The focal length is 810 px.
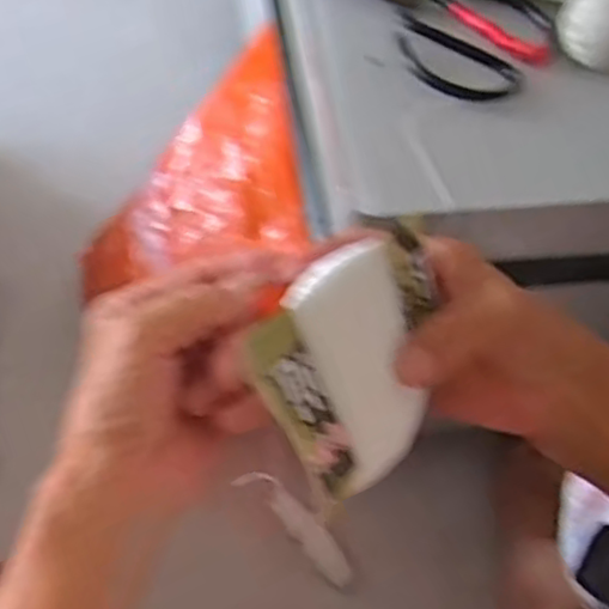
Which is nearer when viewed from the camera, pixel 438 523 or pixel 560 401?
pixel 560 401

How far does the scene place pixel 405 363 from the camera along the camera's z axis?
13.04 inches

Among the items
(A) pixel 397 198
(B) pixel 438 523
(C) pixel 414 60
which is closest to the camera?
(A) pixel 397 198

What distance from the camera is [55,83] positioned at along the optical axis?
1849mm

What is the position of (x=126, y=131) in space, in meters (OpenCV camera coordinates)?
(-0.412, -0.401, 1.835)

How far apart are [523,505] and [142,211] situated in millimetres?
439

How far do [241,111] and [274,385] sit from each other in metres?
0.459

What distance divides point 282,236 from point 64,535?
13.58 inches

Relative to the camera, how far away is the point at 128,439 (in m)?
0.306

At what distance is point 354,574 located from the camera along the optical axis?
0.808 m

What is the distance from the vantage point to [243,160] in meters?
0.690

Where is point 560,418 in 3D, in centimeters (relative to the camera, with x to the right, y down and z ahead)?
(11.4, 5.1, 37.6)

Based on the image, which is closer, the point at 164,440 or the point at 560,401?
the point at 164,440

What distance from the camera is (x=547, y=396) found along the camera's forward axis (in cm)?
36.8

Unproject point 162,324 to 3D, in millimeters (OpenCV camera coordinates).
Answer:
(-57, 8, 319)

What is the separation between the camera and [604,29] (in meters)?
0.545

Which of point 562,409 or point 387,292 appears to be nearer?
point 387,292

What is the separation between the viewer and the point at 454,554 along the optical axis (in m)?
0.795

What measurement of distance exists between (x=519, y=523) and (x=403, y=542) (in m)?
0.111

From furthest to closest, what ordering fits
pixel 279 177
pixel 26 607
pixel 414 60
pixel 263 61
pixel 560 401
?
pixel 263 61 → pixel 279 177 → pixel 414 60 → pixel 560 401 → pixel 26 607

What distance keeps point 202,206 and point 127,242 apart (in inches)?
3.77

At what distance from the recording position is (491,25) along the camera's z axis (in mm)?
574
